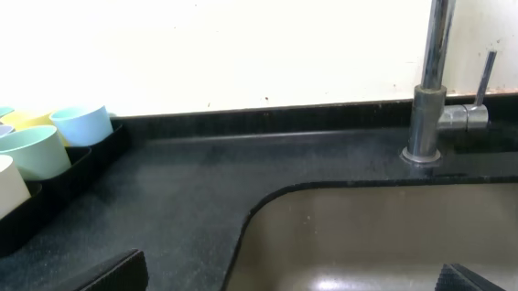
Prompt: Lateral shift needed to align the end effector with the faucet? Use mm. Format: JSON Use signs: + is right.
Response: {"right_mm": 173}

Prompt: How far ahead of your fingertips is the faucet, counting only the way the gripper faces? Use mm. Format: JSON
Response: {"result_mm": 288}

